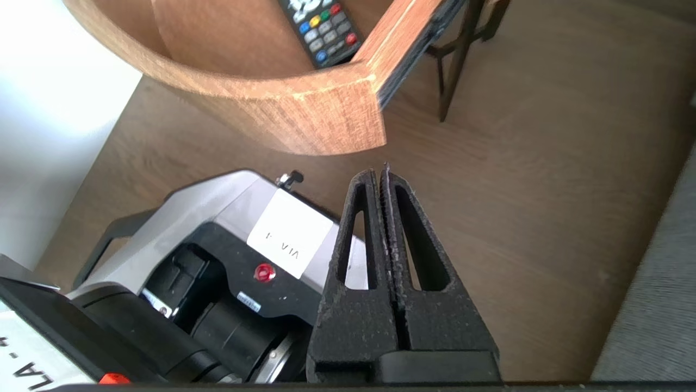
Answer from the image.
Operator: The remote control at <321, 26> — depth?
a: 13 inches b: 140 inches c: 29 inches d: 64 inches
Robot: a
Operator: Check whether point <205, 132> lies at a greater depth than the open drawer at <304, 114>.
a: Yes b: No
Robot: a
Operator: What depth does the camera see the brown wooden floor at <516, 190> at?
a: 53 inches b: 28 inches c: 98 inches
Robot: b
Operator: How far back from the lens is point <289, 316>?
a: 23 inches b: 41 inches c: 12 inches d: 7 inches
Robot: a
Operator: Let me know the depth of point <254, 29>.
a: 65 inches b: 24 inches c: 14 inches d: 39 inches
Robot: c
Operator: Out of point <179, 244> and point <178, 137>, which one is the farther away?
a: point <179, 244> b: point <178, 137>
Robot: b
